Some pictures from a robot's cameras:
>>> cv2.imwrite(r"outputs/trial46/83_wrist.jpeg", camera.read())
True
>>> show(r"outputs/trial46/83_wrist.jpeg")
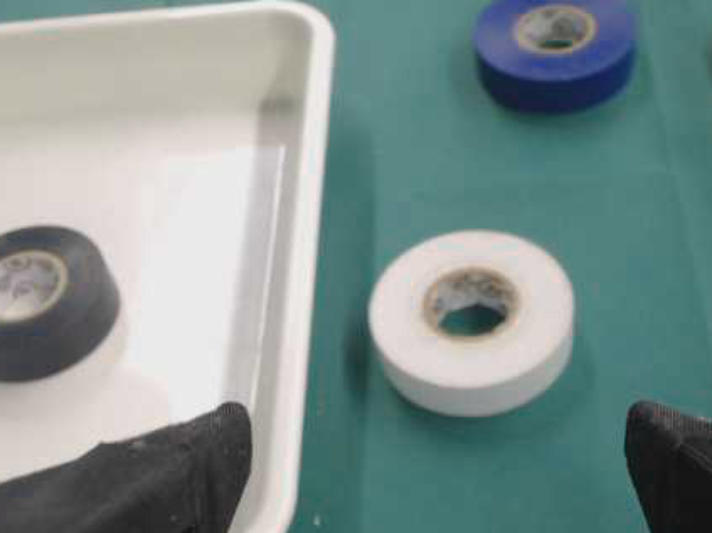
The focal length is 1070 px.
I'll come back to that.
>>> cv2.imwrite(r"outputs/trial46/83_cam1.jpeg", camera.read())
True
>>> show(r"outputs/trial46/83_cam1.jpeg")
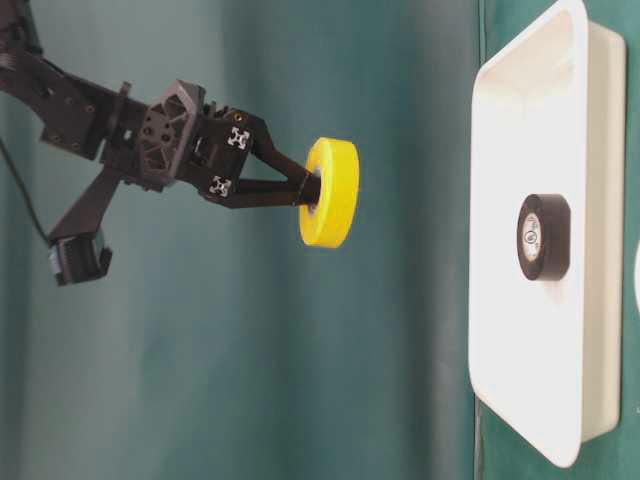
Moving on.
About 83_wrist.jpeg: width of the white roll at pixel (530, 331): 2.9 inches
